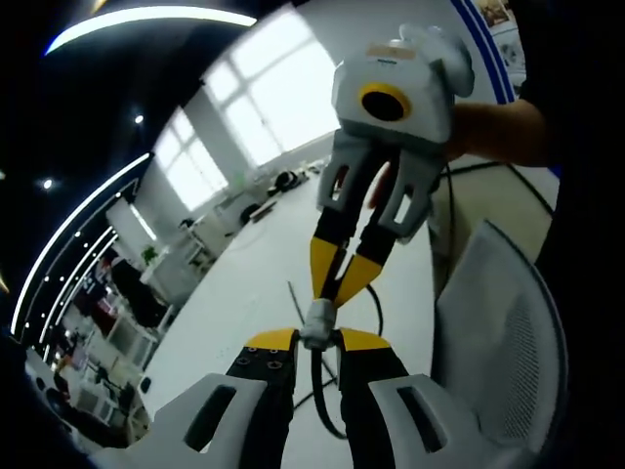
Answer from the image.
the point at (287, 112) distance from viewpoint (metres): 2.1
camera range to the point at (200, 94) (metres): 2.0
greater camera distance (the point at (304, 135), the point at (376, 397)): point at (304, 135)
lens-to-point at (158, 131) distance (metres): 2.5
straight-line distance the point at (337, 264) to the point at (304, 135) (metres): 2.4
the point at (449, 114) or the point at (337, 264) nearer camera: point at (449, 114)
